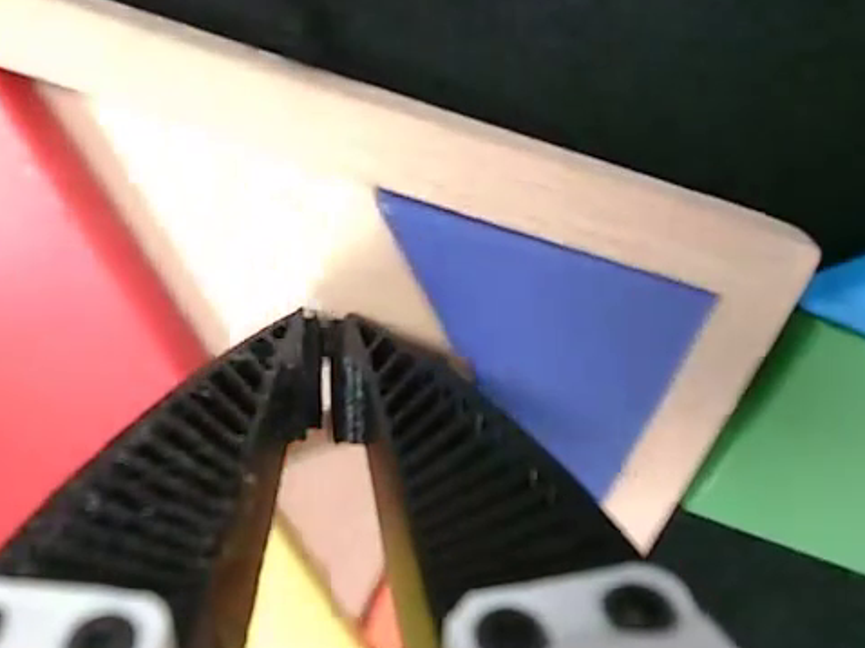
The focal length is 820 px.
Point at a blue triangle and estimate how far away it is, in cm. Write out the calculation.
Location: (552, 332)
Edge pixels: (405, 258), (661, 401)
Size in pixels = √((661 - 405)² + (401 - 258)²) = 293 px
Actual size ≈ 4.3 cm
Distance from the camera = focal length · actual size / size in pixels = 820 · 4.3 / 293 = 12.0 cm
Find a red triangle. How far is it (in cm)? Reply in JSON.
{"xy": [29, 332], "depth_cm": 12.4}
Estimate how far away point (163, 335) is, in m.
0.123
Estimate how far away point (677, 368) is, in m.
0.119
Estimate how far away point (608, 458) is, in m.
0.126
